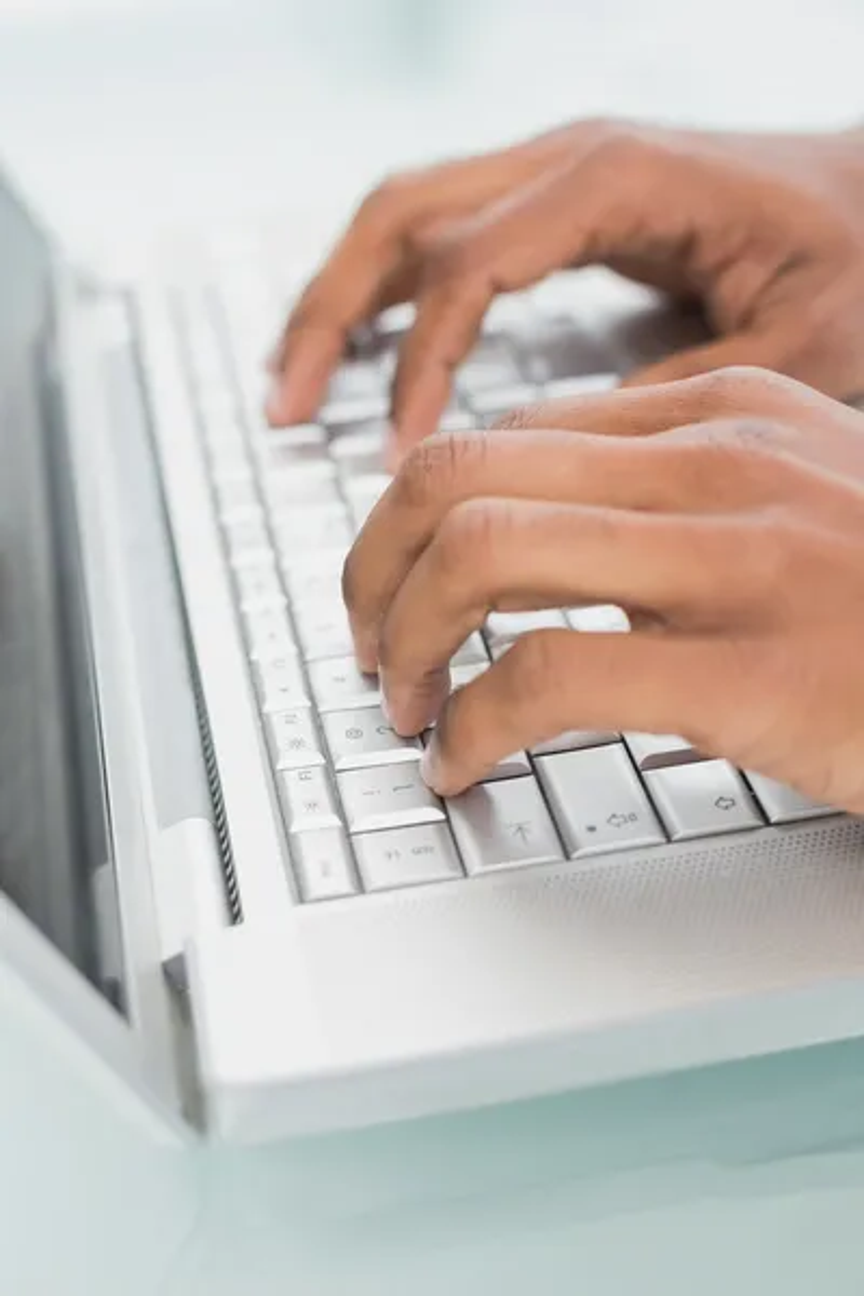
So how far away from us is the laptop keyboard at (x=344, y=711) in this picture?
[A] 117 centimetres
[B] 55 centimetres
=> B
